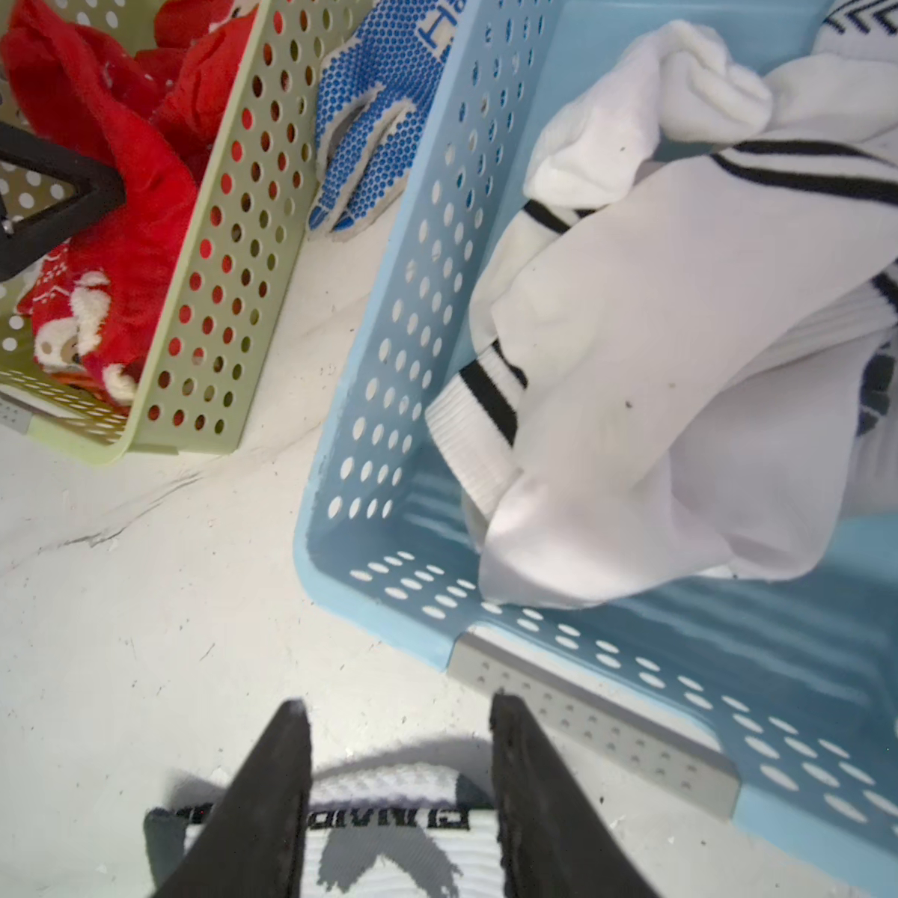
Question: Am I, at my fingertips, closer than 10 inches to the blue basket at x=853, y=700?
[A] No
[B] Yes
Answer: [B]

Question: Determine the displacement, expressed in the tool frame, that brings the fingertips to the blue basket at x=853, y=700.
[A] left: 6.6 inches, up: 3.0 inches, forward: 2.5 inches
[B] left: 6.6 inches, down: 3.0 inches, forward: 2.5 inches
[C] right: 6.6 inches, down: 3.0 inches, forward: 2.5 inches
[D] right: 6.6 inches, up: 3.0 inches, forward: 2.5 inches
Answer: [C]

